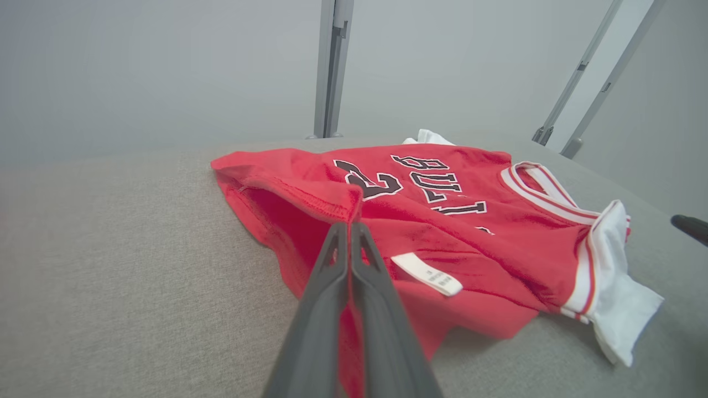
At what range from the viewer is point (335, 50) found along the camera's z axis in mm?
620

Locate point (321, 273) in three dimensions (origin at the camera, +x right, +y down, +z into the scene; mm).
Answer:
(-10, 18, 79)

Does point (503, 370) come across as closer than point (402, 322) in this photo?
No

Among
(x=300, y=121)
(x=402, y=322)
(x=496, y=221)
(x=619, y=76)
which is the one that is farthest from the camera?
(x=619, y=76)

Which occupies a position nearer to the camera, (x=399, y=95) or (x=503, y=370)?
(x=503, y=370)

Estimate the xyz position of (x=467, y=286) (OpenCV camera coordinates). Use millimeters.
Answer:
(81, 54, 193)

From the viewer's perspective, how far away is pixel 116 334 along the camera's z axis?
0.502ft

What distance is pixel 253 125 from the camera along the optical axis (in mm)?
629

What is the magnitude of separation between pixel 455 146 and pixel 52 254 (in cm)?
41.7

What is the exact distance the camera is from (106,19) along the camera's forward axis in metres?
0.411

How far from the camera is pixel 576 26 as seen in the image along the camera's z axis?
33.83 inches

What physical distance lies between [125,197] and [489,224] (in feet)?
1.153

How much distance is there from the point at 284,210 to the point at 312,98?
1.674 feet

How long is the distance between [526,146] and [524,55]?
526 mm

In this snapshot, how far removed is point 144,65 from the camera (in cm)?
47.1

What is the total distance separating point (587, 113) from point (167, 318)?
1.368 m

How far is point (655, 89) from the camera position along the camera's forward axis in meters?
0.784

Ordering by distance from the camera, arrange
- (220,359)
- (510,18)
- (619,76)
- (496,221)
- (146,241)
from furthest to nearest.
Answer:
(619,76) → (510,18) → (496,221) → (146,241) → (220,359)

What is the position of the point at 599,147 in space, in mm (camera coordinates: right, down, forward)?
(897, -230, 964)

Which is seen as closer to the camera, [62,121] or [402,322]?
[402,322]

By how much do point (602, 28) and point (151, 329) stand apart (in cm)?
143.4

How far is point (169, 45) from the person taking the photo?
473mm

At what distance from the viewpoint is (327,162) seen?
304 millimetres
